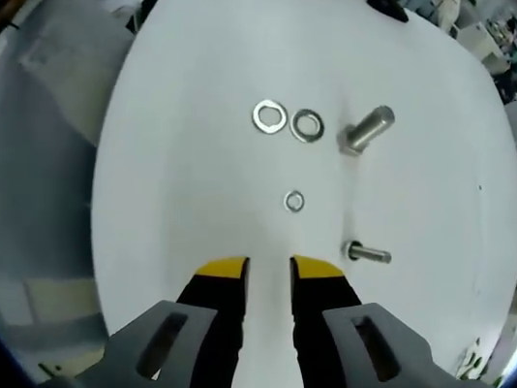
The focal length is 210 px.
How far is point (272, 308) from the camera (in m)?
0.15
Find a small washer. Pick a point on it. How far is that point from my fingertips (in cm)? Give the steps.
Where the fingertips would meet: pixel (266, 261), depth ≈ 12.5 cm
Small washer: pixel (266, 104), depth ≈ 20.1 cm
Forward = object depth - fingertip depth = 20.1 - 12.5 = 7.6 cm
Right of the fingertips ≈ 0.2 cm
Down from the fingertips ≈ -12.5 cm
Distance = sqrt(forward^2 + right^2 + down^2) = sqrt(7.6^2 + 0.2^2 + (-12.5)^2) = 14.6 cm
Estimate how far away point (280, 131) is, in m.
0.20
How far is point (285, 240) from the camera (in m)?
0.17
